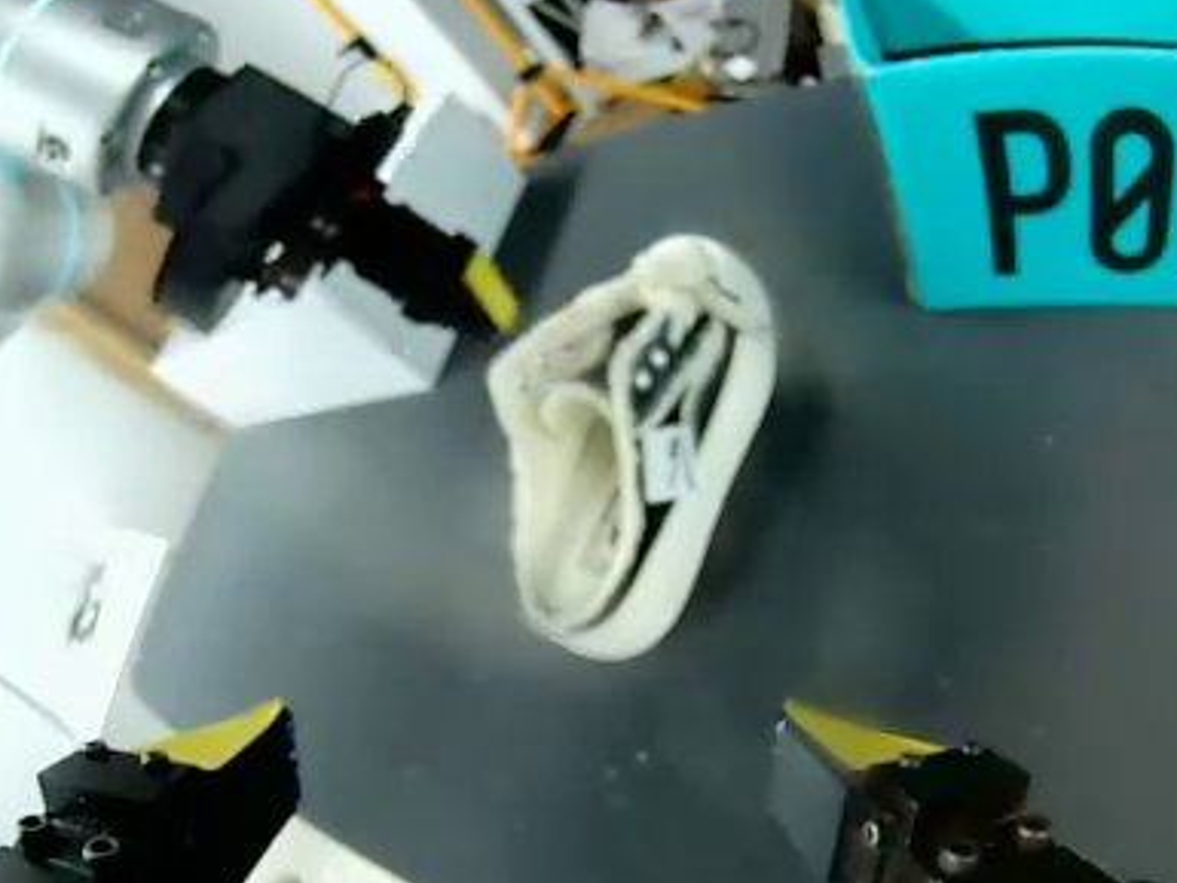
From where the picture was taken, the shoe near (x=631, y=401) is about 11.5 in away.
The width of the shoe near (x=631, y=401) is 5.2 in.
